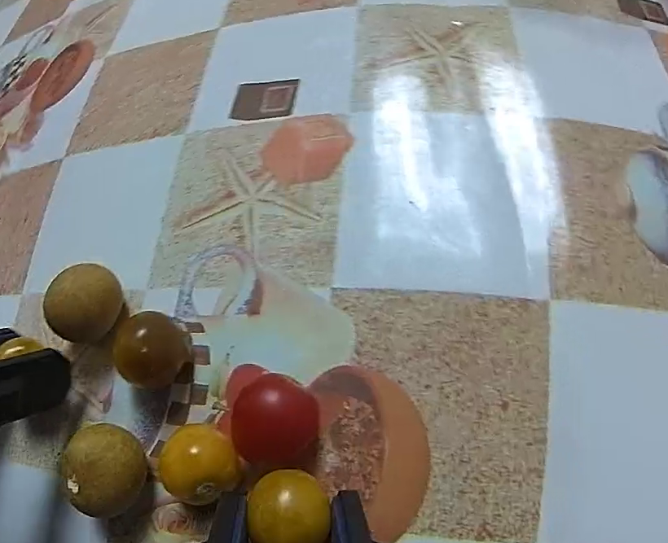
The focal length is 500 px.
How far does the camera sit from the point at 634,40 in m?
0.167

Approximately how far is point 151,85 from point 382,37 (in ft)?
0.329

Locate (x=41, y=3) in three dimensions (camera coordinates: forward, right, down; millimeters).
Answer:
(288, -203, -214)

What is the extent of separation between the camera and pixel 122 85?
21.0 cm

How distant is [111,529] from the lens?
129 millimetres

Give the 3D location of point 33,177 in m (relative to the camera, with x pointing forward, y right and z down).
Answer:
(0.201, -0.136, -0.050)

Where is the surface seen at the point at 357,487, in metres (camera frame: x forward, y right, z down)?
(0.121, 0.007, 0.056)

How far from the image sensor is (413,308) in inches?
5.45

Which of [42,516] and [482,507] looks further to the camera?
[42,516]

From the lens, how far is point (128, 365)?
131 millimetres

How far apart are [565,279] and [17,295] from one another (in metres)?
0.198

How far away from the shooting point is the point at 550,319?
129 mm

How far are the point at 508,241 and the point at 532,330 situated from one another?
1.08 inches

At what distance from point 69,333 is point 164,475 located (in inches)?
2.26

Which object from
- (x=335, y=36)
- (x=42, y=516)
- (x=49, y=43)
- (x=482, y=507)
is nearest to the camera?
(x=482, y=507)

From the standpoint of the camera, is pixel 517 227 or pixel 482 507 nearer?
pixel 482 507

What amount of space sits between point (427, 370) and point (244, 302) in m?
0.058

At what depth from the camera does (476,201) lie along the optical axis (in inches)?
5.83

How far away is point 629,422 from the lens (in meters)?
0.114

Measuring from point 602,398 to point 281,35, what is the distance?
0.593 ft

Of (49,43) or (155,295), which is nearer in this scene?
(155,295)

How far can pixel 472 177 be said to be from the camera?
152mm

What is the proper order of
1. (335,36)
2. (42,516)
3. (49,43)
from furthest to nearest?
(49,43) → (335,36) → (42,516)
